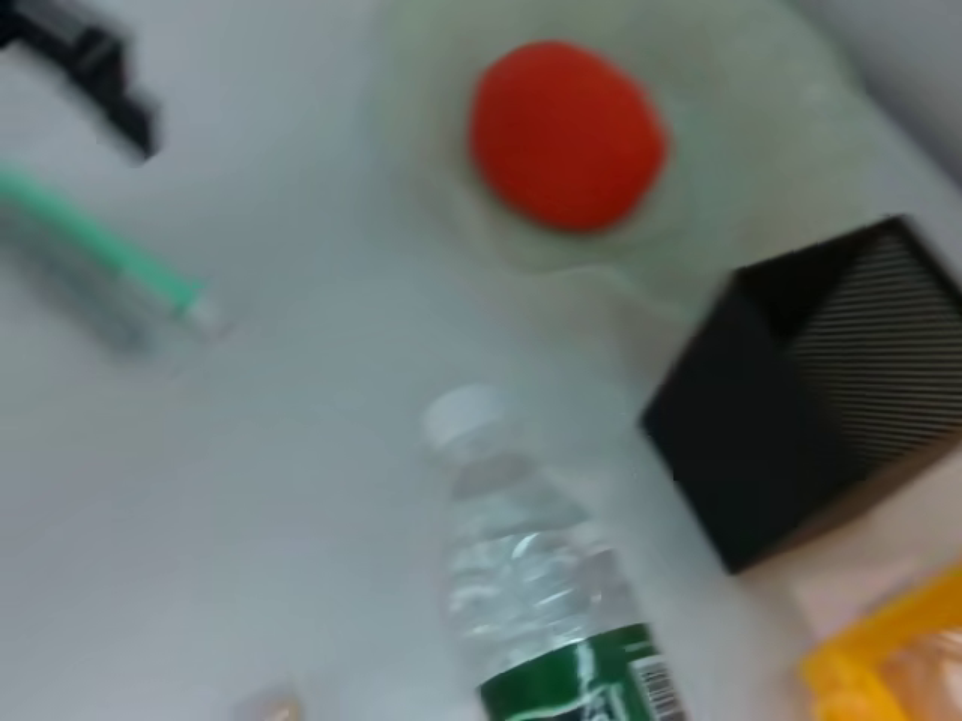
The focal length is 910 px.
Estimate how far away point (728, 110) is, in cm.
44.8
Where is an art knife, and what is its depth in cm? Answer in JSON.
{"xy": [105, 256], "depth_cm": 36.7}
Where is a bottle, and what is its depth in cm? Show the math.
Pixel: (541, 603)
Edges: (448, 603), (603, 542)
Size in the image = √((603 - 448)² + (603 - 542)²) = 167 px
Actual size ≈ 6.2 cm
Distance from the camera = focal length · actual size / size in the image = 910 · 6.2 / 167 = 33.8 cm
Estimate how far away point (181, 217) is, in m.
0.386
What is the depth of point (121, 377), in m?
0.346
